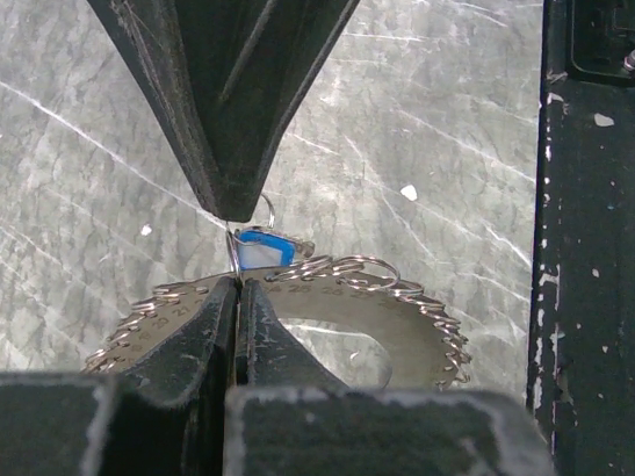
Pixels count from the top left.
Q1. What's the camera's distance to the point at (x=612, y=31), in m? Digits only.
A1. 0.34

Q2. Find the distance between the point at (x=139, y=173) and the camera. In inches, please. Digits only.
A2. 12

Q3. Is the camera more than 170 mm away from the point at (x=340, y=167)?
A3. yes

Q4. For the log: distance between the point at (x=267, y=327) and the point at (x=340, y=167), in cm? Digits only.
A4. 22

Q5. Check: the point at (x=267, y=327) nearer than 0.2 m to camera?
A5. yes

